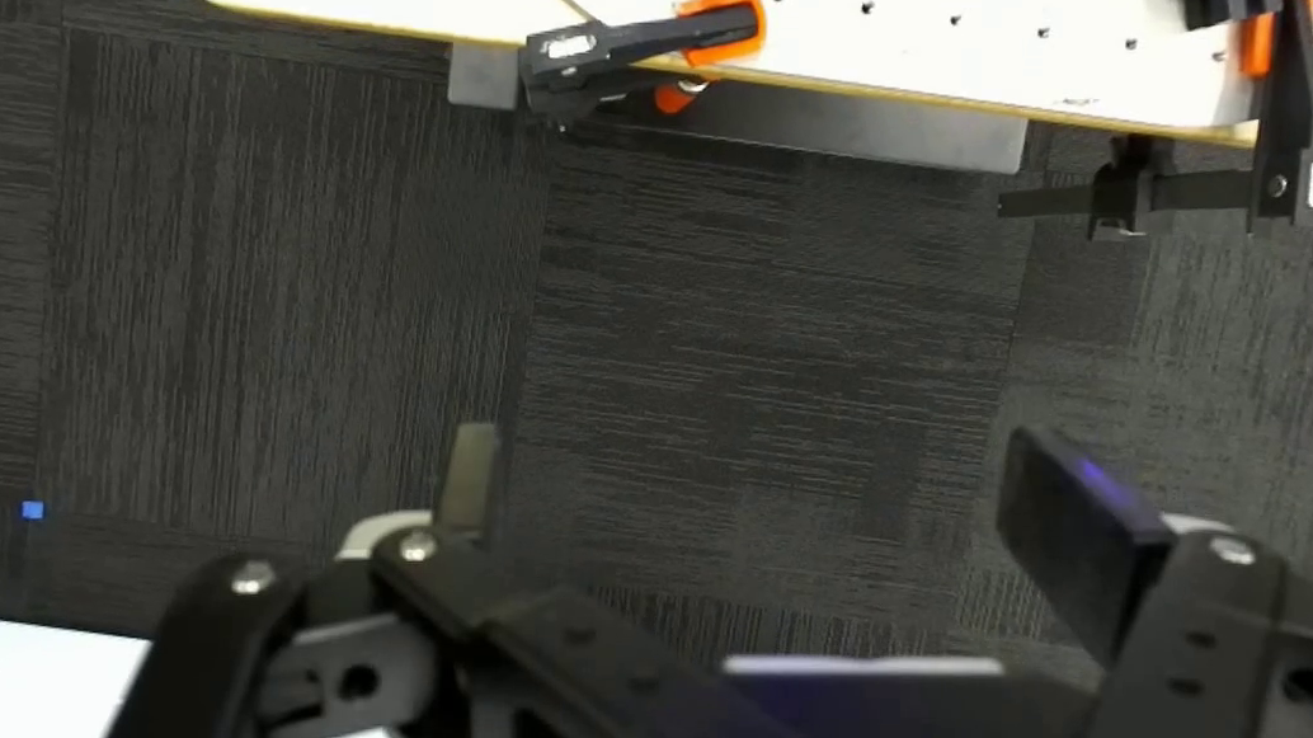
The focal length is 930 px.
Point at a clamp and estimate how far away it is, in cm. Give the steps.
Position in the image: (578, 60)
Edges: (522, 85), (764, 28)
Span in the image = sqrt((764 - 522)^2 + (85 - 28)^2) = 249 px
Real span: about 10.9 cm
Distance from the camera = focal length * real span / span in the image = 930 * 10.9 / 249 = 40.7 cm
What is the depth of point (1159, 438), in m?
1.195
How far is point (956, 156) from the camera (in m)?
1.102
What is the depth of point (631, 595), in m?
1.226
